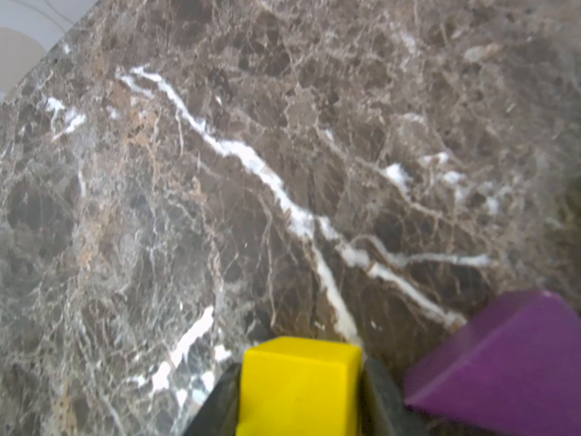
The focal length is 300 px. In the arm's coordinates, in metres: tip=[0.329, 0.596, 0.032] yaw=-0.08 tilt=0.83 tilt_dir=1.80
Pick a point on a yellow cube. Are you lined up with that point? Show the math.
Yellow cube: pixel (296, 407)
Going straight down, the gripper lands at: (304, 375)
Offset right in the picture ≈ 0.004 m
Offset up in the picture ≈ -0.004 m
Picture right, in the arm's axes = (cos(yaw), sin(yaw)) = (cos(-0.08), sin(-0.08)) = (0.997, -0.080)
Picture up, in the arm's axes = (-sin(yaw), cos(yaw)) = (0.080, 0.997)
Move = offset right × picture right + offset up × picture up = 0.004 × (0.997, -0.080) + (-0.004) × (0.080, 0.997) = (0.004, -0.004) m
Target = tip + move = (0.329, 0.596) + (0.004, -0.004) = (0.333, 0.592) m
Distance to move = √(0.004² + (-0.004)²) = 0.006 m
Lined up (within 0.02 m)? 0.006 < 0.02, so yes
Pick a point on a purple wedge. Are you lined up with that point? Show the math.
Purple wedge: pixel (522, 367)
Going straight down, the gripper lands at: (304, 375)
Offset right in the picture ≈ 0.056 m
Offset up in the picture ≈ 0.008 m
Picture right, in the arm's axes = (cos(yaw), sin(yaw)) = (cos(-0.08), sin(-0.08)) = (0.997, -0.080)
Picture up, in the arm's axes = (-sin(yaw), cos(yaw)) = (0.080, 0.997)
Move = offset right × picture right + offset up × picture up = 0.056 × (0.997, -0.080) + 0.008 × (0.080, 0.997) = (0.056, 0.003) m
Target = tip + move = (0.329, 0.596) + (0.056, 0.003) = (0.385, 0.599) m
Distance to move = √(0.056² + 0.003²) = 0.056 m
Lined up (within 0.02 m)? 0.056 ≥ 0.02, so no
